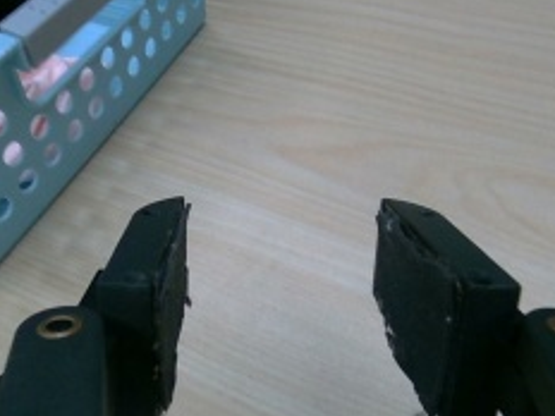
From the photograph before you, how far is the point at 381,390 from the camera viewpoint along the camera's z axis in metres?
0.170

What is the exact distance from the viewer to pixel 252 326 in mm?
183

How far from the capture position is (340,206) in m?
0.214

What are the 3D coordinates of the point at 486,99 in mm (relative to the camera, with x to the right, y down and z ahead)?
(98, -51, 253)

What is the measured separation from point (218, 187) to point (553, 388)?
0.560 ft

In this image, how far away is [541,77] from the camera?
262mm

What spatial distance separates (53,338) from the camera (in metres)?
0.065

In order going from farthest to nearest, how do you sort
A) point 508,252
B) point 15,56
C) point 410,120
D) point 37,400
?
point 410,120 > point 508,252 > point 15,56 > point 37,400

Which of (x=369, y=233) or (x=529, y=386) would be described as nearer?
(x=529, y=386)

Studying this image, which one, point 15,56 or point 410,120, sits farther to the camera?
point 410,120

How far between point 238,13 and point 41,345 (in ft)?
0.877

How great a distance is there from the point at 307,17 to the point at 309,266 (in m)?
0.161

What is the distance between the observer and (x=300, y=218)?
0.690ft

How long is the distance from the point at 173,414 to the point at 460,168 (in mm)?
152

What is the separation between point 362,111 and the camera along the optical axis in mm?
248

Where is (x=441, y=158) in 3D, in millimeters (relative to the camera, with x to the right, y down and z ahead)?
(70, -21, 230)

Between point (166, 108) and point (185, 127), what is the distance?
0.055 feet

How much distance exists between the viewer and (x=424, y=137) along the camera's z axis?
0.238 meters

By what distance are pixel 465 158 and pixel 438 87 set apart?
0.046 metres

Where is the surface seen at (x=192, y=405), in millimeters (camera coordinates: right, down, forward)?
(-28, 64, 166)

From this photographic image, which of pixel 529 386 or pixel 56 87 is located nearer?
pixel 529 386

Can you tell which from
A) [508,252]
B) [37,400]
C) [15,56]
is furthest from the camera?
[508,252]

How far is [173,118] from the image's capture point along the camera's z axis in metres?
0.245
